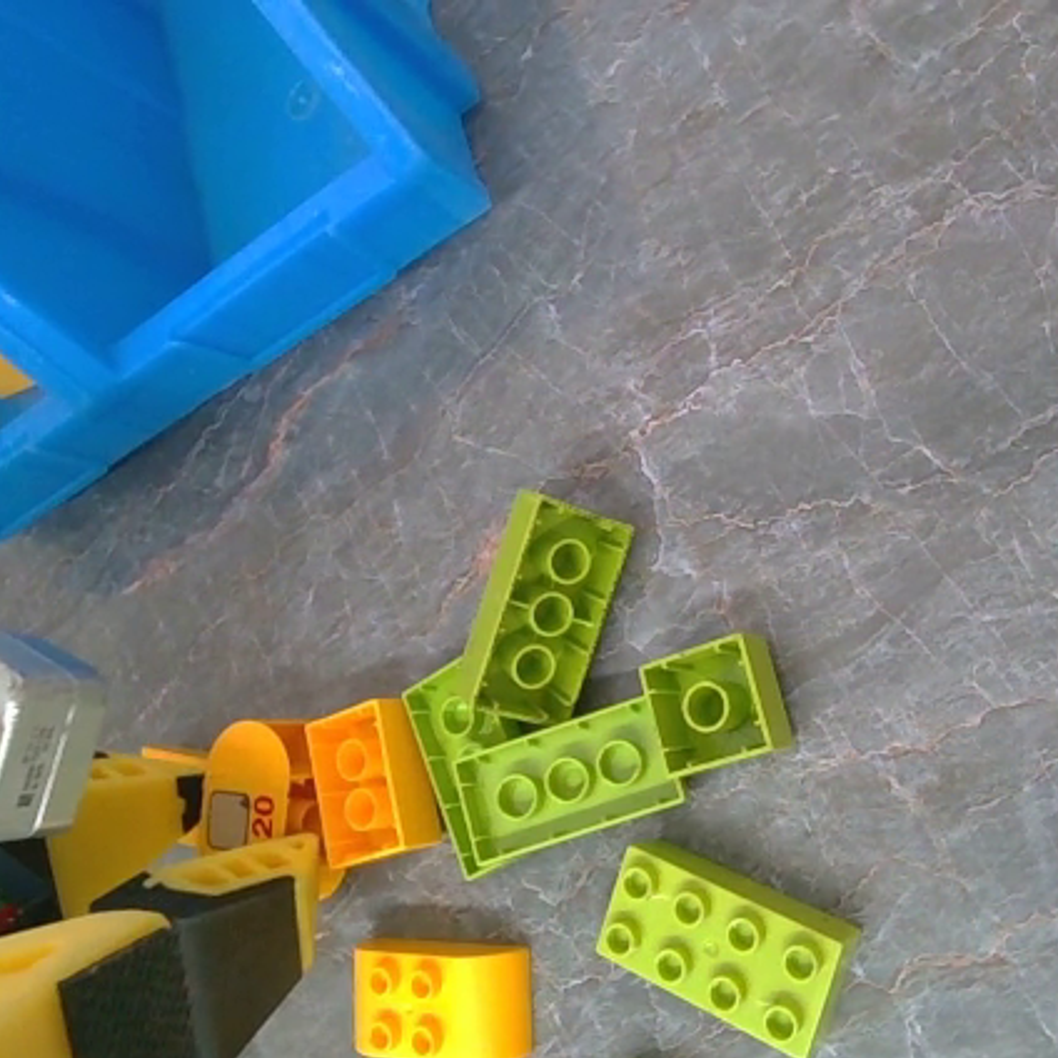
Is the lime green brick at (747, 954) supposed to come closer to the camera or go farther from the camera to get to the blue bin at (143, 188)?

farther

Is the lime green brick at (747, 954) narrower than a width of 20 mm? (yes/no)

No

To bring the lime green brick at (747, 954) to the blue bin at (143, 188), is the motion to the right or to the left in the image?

left

